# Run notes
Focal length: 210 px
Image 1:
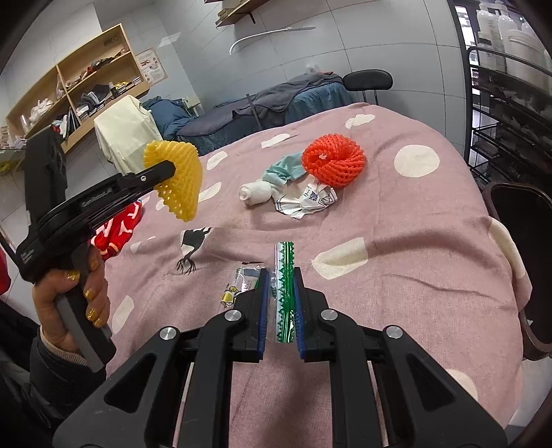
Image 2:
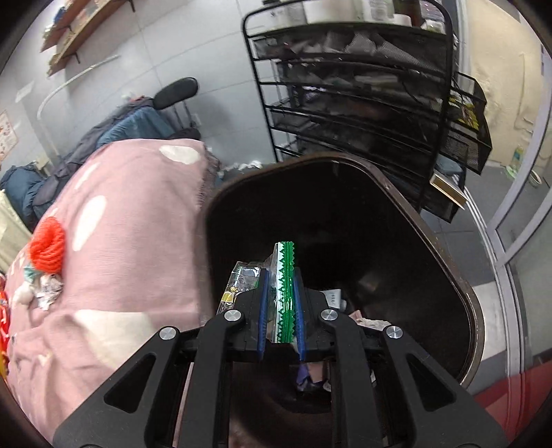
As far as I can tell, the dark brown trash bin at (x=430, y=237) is 15.7 cm from the camera.
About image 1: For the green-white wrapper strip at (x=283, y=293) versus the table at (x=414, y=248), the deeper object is the table.
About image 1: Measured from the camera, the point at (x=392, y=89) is 96.4 cm away.
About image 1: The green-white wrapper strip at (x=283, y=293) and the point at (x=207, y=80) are 285.6 cm apart.
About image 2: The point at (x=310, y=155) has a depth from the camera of 26.3 cm.
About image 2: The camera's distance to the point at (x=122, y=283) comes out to 12.4 cm.
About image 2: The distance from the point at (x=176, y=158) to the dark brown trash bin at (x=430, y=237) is 33.5 cm.
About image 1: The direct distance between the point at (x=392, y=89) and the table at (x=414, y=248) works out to 128.8 cm.
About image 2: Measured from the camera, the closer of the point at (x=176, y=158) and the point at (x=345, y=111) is the point at (x=176, y=158).
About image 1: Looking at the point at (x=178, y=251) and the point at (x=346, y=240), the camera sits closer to the point at (x=346, y=240).
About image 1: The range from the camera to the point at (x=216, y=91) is 217.7 cm.
